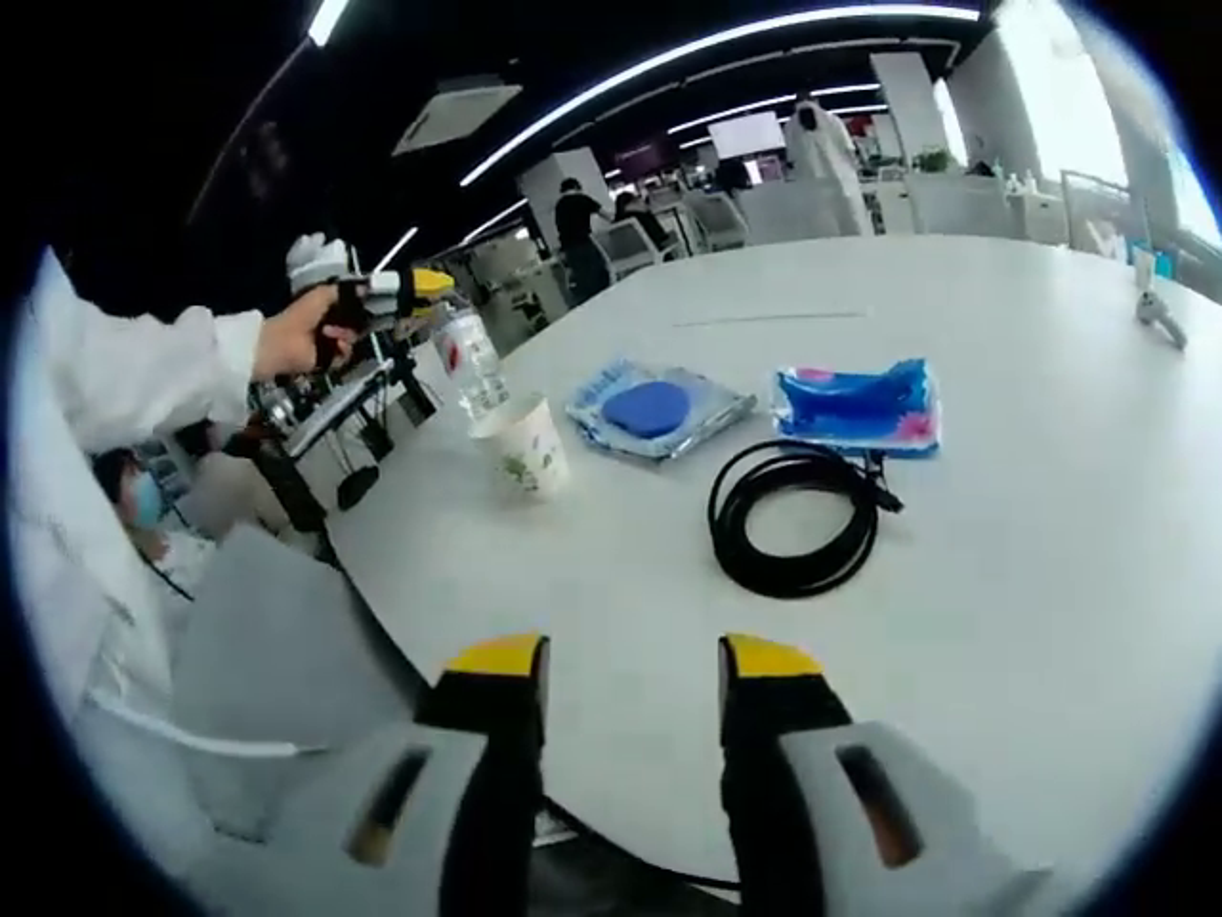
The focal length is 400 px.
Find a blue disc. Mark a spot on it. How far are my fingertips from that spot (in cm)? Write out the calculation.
Where the fingertips would meet: pixel (661, 627), depth ≈ 12.8 cm
Blue disc: pixel (650, 409), depth ≈ 39.4 cm
Forward = object depth - fingertip depth = 39.4 - 12.8 = 26.6 cm
Right of the fingertips ≈ 1.1 cm
Down from the fingertips ≈ -10.9 cm
Total distance = sqrt(forward^2 + right^2 + down^2) = sqrt(26.6^2 + 1.1^2 + (-10.9)^2) = 28.8 cm
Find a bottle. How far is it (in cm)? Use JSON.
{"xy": [464, 363], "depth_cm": 37.9}
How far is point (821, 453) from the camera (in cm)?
25.8
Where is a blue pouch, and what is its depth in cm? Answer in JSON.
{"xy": [858, 405], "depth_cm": 27.4}
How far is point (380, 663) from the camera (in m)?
0.267
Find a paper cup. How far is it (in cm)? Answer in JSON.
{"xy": [526, 447], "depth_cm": 32.5}
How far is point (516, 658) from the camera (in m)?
0.090
